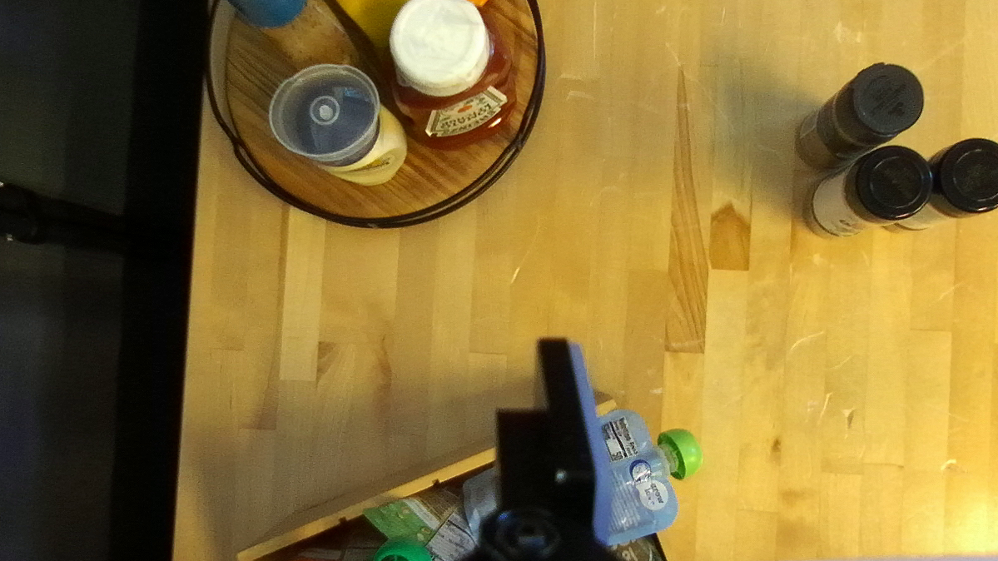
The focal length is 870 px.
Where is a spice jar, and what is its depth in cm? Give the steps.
Pixel: (875, 191)
Opposite edges: (856, 159), (878, 225)
Size in pixels = √((878 − 856)² + (225 − 159)²) = 70 px
Actual size ≈ 4.1 cm
Distance = focal length × actual size ÷ size in pixels = 870 × 4.1 ÷ 70 = 51.0 cm
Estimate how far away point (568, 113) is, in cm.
64.1
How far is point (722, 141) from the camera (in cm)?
63.1
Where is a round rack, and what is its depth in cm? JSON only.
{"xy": [442, 178], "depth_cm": 62.4}
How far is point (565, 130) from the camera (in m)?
0.64
